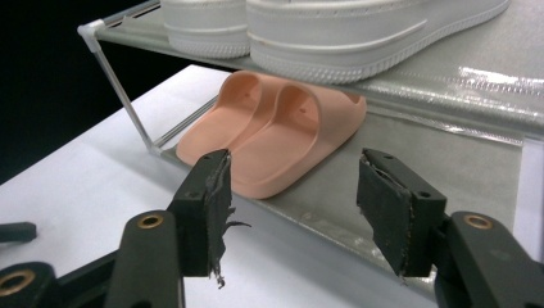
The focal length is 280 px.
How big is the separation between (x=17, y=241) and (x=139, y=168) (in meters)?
0.16

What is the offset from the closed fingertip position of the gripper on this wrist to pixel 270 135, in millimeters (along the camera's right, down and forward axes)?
(-11, -31, 262)

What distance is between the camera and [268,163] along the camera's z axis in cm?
33.4

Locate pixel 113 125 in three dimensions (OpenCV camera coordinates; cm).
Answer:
(-29.0, -5.3, 51.1)

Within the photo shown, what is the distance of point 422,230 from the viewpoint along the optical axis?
7.4 centimetres

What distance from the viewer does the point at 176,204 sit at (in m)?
0.07

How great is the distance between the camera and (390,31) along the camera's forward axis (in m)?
0.14

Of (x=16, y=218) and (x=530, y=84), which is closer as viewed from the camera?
(x=530, y=84)

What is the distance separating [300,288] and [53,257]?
0.29m

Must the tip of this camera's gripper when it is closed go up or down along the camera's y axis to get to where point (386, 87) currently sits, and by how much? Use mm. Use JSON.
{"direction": "up", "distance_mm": 41}

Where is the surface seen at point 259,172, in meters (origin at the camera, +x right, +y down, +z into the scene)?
(-0.013, 0.022, 0.326)

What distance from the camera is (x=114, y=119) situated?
1.715 feet

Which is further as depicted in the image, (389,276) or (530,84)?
(389,276)

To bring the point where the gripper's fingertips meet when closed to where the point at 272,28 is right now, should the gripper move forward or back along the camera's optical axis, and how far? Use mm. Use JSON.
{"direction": "forward", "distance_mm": 30}

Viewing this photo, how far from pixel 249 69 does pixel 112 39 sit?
189mm

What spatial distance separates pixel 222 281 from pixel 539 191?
13.45 inches

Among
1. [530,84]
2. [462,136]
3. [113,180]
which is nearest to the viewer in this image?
[530,84]

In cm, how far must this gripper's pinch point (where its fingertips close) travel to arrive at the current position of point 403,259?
5.1

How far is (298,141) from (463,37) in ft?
0.70

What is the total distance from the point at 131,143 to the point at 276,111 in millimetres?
253

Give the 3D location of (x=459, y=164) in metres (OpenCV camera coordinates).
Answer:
(0.228, 0.014, 0.334)

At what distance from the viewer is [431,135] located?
37.5cm

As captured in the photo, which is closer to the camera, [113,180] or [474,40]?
[474,40]

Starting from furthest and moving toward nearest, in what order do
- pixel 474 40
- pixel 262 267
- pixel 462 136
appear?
pixel 462 136, pixel 262 267, pixel 474 40

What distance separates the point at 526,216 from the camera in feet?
0.91

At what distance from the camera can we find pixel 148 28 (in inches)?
11.31

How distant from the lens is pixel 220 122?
1.353 feet
